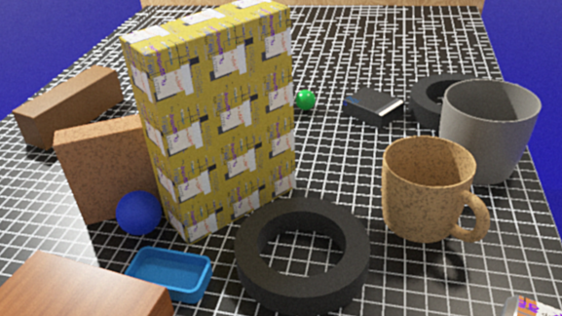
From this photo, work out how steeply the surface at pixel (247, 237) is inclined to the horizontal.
roughly 0 degrees
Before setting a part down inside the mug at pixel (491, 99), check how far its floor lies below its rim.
roughly 7.4 cm
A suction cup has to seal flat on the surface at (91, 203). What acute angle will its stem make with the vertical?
roughly 90 degrees
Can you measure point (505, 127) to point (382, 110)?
roughly 16.0 cm
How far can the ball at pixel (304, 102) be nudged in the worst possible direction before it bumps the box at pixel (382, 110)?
roughly 3.6 cm
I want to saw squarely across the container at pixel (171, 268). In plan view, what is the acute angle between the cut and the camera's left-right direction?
roughly 75 degrees
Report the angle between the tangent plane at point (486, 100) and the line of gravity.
roughly 2 degrees
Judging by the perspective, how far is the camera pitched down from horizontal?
roughly 36 degrees
